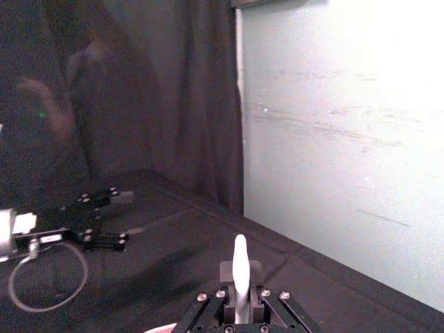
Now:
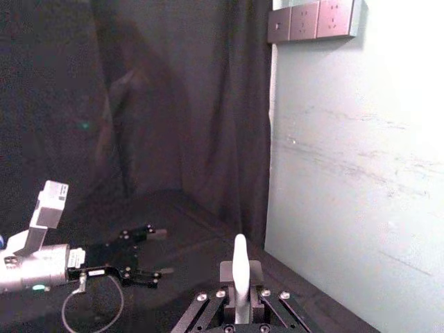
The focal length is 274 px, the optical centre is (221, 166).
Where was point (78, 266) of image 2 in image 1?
[27, 232]
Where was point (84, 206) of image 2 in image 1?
[45, 192]
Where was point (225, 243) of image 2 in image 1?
[200, 212]
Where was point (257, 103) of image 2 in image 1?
[224, 73]
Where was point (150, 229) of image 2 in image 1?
[114, 191]
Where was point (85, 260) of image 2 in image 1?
[36, 225]
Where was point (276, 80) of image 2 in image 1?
[243, 48]
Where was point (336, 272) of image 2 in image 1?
[317, 239]
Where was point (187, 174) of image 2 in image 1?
[157, 153]
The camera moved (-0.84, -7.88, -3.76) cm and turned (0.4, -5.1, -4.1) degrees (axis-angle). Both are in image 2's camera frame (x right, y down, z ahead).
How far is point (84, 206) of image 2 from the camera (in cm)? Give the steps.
Same point in image 1: (45, 192)
Lens distortion: small
Without the rotation = (45, 192) rotated by (-0.4, 5.1, 4.1) degrees = (76, 181)
Shift in y = 181 - 206 = -25 px
Pixels from centre = 181 - 166 = 15 px
Depth = (focal length * move down - pixels from centre * move ahead) / shift = (274 * (-7.88) - 15 * (-3.76)) / (-25) = (-2159.12 - (-56.4)) / (-25) = -2102.72 / (-25) = 84.1 cm
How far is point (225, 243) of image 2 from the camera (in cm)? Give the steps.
Same point in image 1: (200, 212)
Lens distortion: small
Without the rotation = (200, 212) rotated by (-0.4, 5.1, 4.1) degrees = (221, 213)
Shift in y = 213 - 243 = -30 px
Pixels from centre = 213 - 166 = 47 px
Depth = (focal length * move down - pixels from centre * move ahead) / shift = (274 * (-7.88) - 47 * (-3.76)) / (-30) = (-2159.12 - (-176.72)) / (-30) = -1982.4 / (-30) = 66.1 cm
